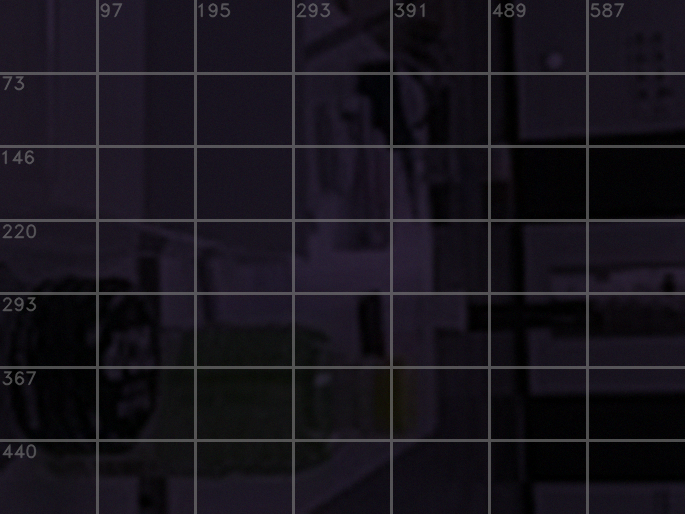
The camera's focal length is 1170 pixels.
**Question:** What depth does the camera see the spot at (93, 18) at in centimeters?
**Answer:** About 53.5cm

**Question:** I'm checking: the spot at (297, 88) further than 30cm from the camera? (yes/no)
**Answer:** Yes

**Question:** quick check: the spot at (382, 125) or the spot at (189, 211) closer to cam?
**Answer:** The spot at (189, 211)

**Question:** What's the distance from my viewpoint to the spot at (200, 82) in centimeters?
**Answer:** About 57.3cm

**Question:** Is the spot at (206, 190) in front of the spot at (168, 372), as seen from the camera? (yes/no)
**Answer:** No

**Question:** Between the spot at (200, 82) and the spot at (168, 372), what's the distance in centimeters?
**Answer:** About 17.4cm

